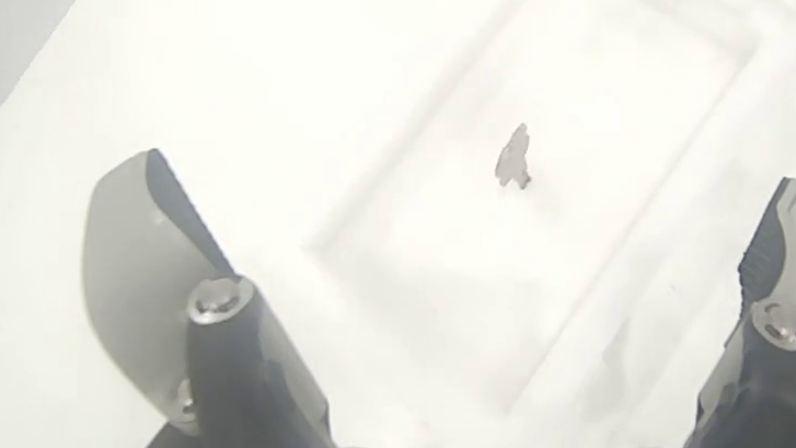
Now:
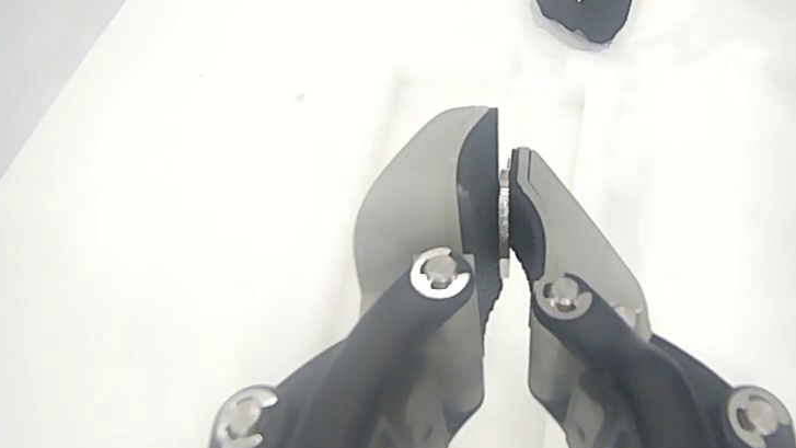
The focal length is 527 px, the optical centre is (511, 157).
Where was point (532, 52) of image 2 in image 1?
out of view
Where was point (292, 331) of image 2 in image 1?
[348, 190]
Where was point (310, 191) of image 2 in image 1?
[386, 49]
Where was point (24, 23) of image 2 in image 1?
out of view
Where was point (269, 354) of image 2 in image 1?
[323, 208]
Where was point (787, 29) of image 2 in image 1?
out of view
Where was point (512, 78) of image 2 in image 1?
out of view
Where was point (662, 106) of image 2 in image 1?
out of view
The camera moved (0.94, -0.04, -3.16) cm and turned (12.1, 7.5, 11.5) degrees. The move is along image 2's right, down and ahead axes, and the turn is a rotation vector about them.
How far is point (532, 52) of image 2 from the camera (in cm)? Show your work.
Same point in image 1: out of view, so can't triangulate
Depth by eye: about 37.9 cm
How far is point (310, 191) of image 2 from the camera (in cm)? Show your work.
Same point in image 1: (386, 49)
Lens distortion: small
Without the rotation = (386, 49) rotated by (-12.1, -7.5, -11.5) degrees = (305, 194)
Shift in x = 305 - 310 = -5 px, too small to triangulate
Depth by eye: about 34.5 cm
